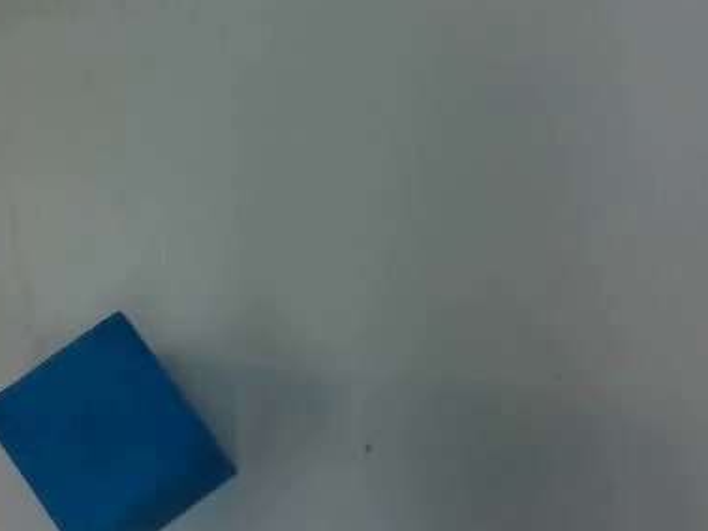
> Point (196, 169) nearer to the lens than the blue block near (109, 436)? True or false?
false
